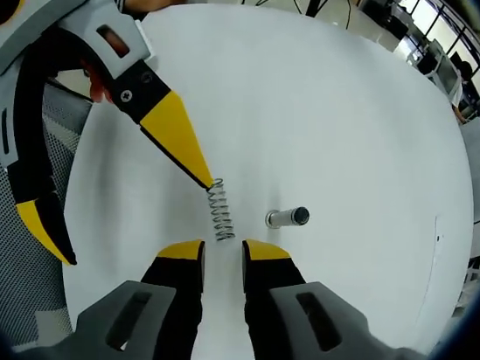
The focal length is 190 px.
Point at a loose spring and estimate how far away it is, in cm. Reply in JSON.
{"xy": [221, 211], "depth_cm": 15.5}
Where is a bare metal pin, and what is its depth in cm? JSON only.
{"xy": [287, 217], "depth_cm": 10.9}
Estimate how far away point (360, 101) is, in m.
0.20
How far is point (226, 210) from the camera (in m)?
0.16
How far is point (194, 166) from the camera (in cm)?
8.5
